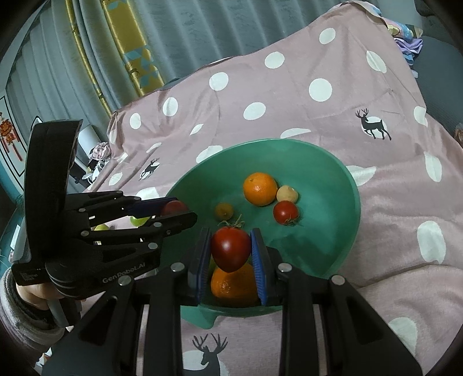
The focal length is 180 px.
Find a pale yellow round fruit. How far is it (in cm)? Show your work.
Pixel: (286, 193)
Edges: (276, 193), (298, 194)
Size in pixels = sqrt((298 - 276)^2 + (194 - 193)^2) = 22 px
Real size: about 2.9 cm
Distance = focal length * real size / size in pixels = 180 * 2.9 / 22 = 23.7 cm
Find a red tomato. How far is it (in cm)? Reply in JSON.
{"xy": [230, 243], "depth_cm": 10.7}
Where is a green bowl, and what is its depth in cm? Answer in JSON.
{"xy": [319, 243], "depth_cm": 17.2}
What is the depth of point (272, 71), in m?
0.447
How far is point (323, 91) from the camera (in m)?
0.375
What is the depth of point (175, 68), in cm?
82.6
